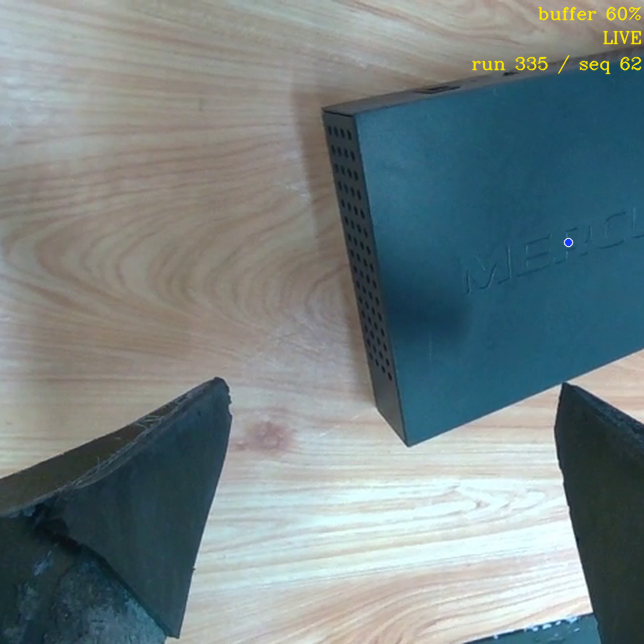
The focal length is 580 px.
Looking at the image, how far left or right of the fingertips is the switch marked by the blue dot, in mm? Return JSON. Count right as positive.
{"right_mm": 54}
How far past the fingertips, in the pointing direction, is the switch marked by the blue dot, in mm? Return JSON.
{"value_mm": 50}
